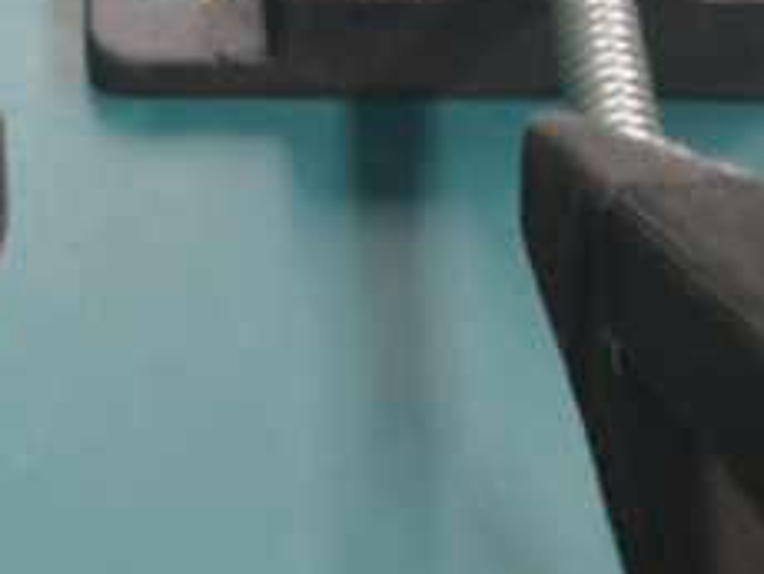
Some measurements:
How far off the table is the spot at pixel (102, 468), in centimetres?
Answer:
0.0 centimeters
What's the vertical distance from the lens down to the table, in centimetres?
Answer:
29.2 centimeters
